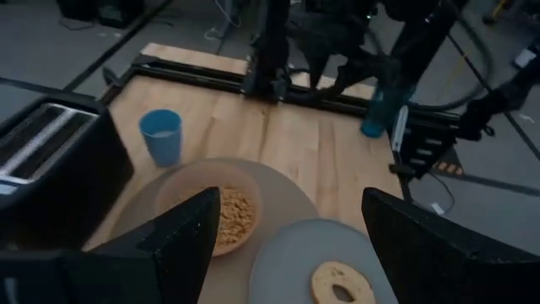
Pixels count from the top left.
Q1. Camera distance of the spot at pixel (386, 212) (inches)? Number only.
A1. 3.5

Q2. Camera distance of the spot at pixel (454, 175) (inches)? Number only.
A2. 80.3

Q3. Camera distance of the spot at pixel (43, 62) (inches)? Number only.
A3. 87.5

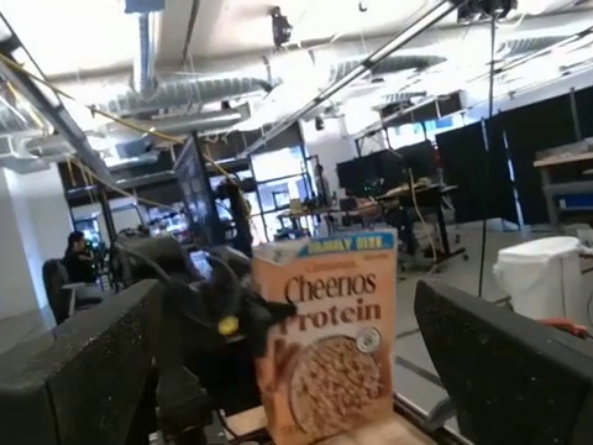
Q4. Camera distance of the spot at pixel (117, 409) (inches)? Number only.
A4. 3.0

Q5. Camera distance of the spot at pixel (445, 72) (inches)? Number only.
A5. 211.6

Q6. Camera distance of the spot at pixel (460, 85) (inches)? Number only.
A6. 212.2

